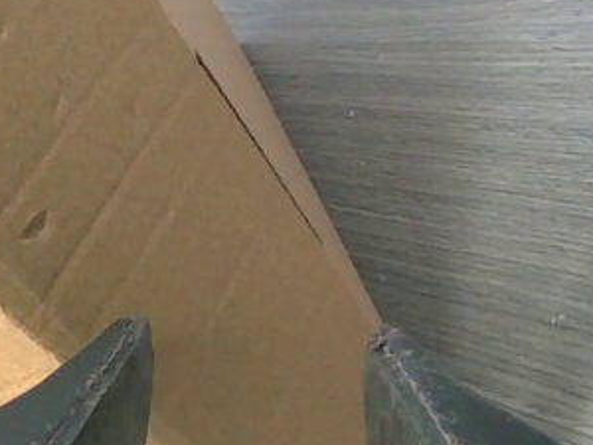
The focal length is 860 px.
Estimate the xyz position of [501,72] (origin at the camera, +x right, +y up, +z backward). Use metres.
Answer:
(0.076, 0.056, -0.322)

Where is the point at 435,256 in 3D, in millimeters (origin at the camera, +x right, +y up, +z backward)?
(50, -12, -310)

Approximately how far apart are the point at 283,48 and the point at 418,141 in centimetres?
11.0

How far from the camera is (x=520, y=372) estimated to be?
0.888 feet

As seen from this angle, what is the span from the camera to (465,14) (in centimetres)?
34.6

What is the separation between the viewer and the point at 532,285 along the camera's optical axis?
0.917 ft

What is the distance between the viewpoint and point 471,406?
103mm

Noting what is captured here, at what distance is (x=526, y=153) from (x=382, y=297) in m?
0.073

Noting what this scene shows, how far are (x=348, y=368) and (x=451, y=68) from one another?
154 millimetres

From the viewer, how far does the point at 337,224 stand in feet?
1.143

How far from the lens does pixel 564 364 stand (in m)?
0.262

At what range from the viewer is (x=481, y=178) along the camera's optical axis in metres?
0.310

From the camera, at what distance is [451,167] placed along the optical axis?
1.054 feet

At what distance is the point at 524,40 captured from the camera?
32.0 cm

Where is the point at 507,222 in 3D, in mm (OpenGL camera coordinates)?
(72, 0, -295)
